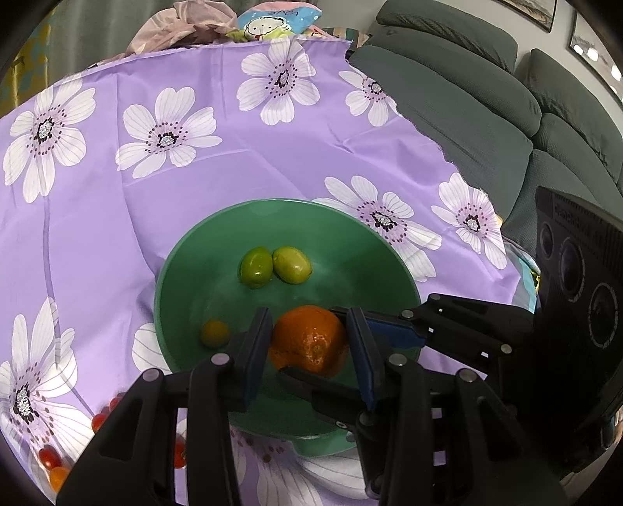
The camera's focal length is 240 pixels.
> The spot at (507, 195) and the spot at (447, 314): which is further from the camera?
spot at (507, 195)
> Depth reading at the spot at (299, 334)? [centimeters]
10.8
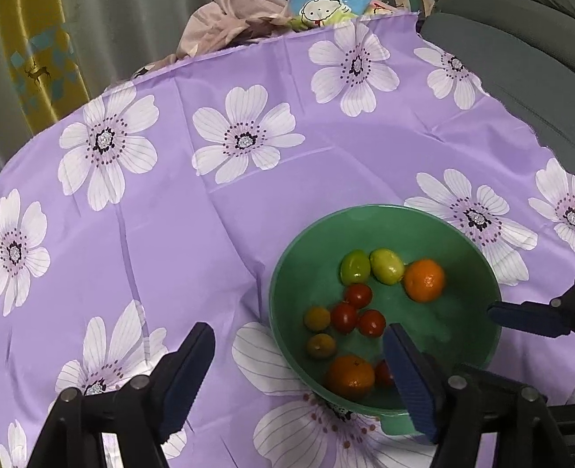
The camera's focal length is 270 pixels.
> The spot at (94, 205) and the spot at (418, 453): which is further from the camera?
spot at (94, 205)
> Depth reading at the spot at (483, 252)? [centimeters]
30.7
